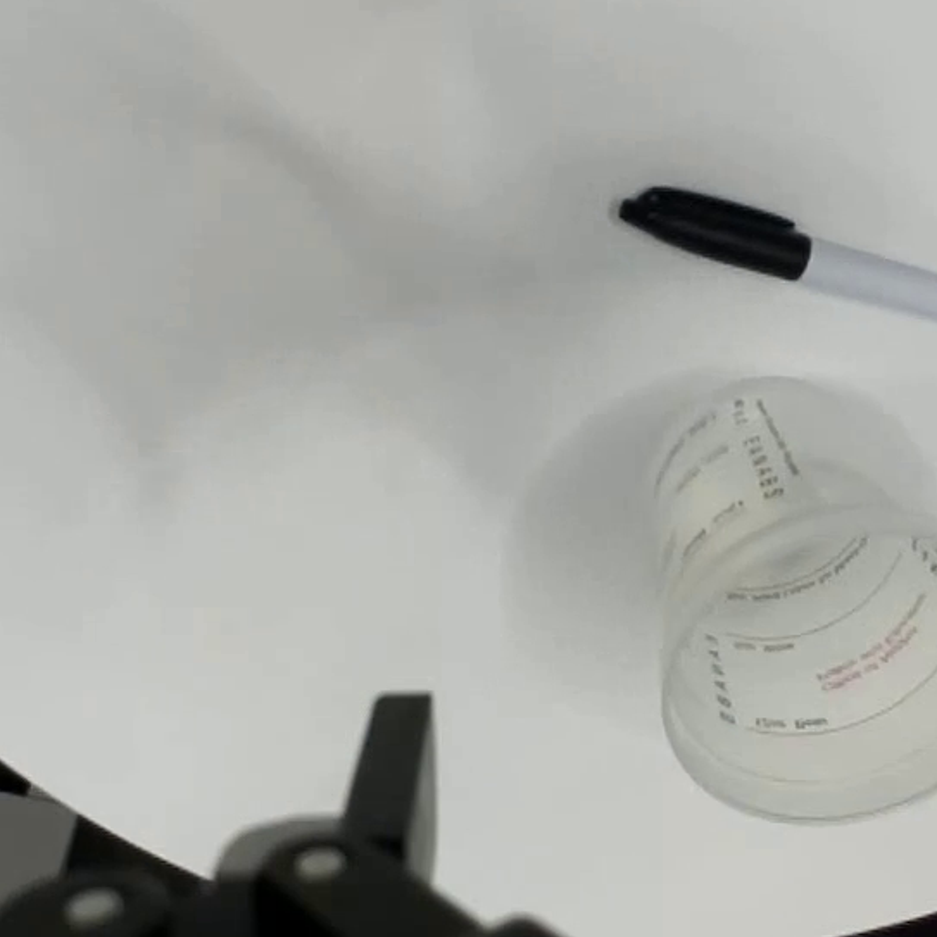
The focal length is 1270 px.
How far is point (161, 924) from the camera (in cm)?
10.8
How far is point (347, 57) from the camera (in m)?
0.325
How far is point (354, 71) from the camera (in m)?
0.327
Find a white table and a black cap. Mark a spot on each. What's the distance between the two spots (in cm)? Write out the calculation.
White table: at (26, 490), depth ≈ 38.5 cm
Black cap: at (722, 232), depth ≈ 35.1 cm
Difference in the image plane ≈ 21.8 cm
Depth difference = 38.5 - 35.1 = 3.4 cm
Straight-line distance = sqrt(difference in the image plane^2 + depth difference^2) = sqrt(21.8^2 + 3.4^2) = 22.1 cm
